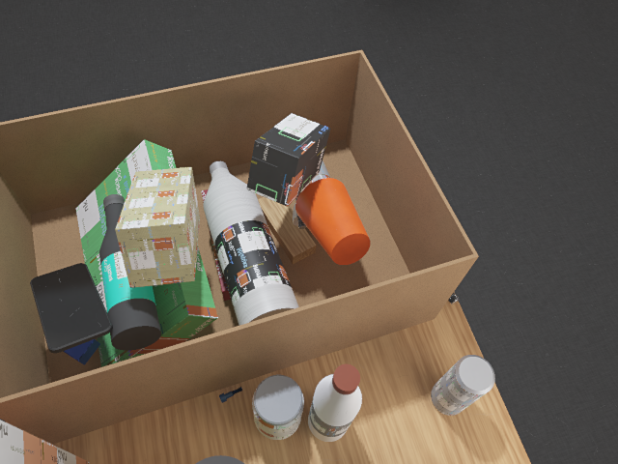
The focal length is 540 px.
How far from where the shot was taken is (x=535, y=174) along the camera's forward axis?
6.234 ft

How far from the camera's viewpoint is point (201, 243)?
92.6 cm

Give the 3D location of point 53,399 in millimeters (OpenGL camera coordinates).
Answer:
(-291, -191, -613)

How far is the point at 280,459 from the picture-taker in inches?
29.95

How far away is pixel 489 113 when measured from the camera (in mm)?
2037

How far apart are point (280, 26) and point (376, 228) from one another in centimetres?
153.0

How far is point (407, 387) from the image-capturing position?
82.3cm

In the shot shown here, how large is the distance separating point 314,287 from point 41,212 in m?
0.50

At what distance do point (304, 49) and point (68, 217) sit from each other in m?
1.47

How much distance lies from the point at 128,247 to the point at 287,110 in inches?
16.86

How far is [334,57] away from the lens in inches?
34.08

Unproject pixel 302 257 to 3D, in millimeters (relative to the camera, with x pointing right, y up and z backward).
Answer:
(-11, -44, -916)

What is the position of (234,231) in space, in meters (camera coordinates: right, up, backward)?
(-0.110, 0.001, -0.791)

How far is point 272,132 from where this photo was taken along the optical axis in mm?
749

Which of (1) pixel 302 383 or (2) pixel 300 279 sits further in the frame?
(2) pixel 300 279

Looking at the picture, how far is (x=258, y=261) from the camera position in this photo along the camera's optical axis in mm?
761

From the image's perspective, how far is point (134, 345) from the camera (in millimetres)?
683

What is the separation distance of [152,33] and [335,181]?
1660 millimetres

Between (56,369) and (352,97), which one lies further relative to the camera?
(352,97)

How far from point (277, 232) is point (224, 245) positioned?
5.66 inches
